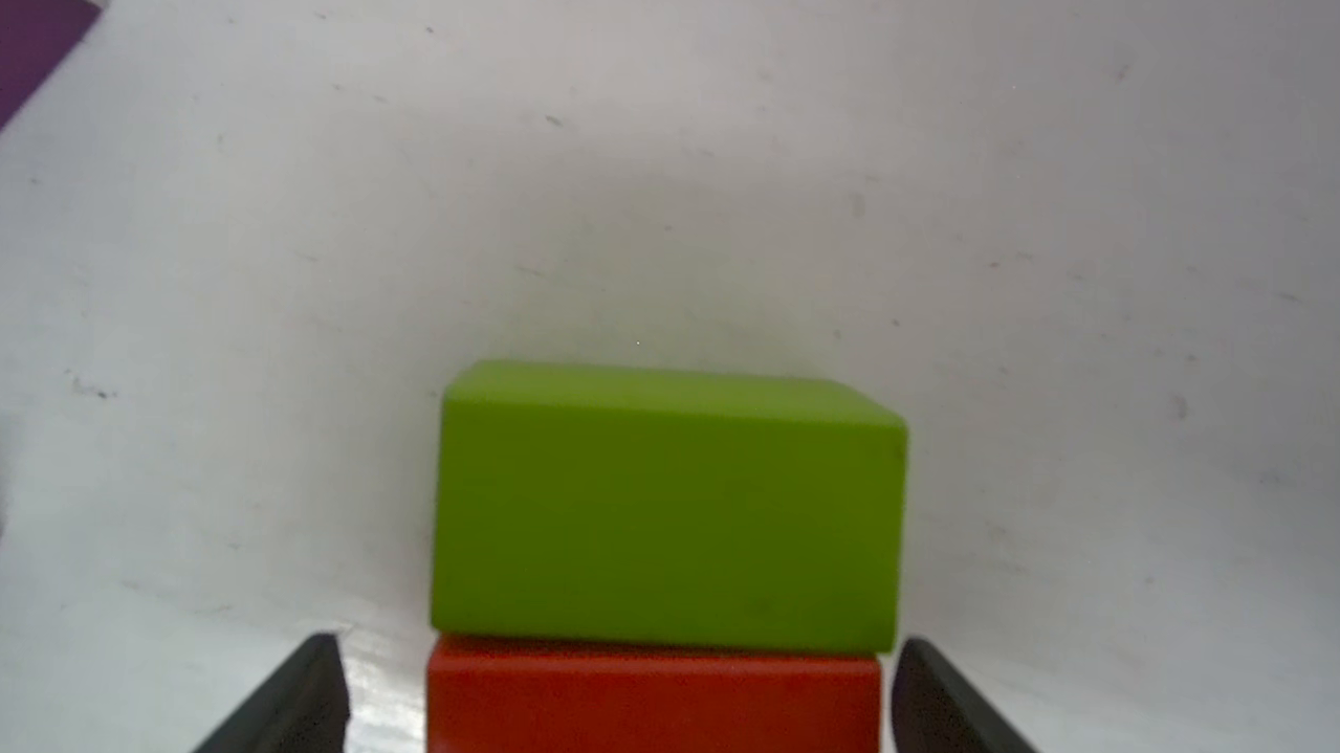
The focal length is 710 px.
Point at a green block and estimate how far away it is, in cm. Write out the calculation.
Position in the image: (656, 507)
Opposite edges: (438, 495), (901, 522)
Size in pixels = sqrt((901 - 438)**2 + (522 - 495)**2) = 464 px
True size ~ 5.9 cm
Distance from the camera = focal length * true size / size in pixels = 710 * 5.9 / 464 = 9.0 cm
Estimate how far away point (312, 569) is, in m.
0.117
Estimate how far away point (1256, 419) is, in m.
0.123
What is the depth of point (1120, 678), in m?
0.123
